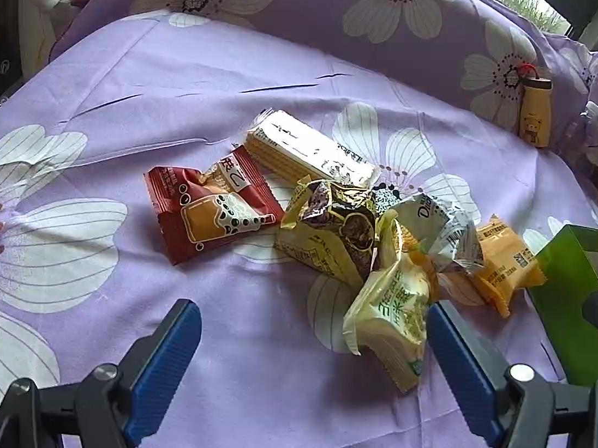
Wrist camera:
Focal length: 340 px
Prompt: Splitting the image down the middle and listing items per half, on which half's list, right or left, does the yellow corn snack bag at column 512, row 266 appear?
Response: right

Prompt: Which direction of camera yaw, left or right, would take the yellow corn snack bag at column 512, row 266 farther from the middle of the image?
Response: left

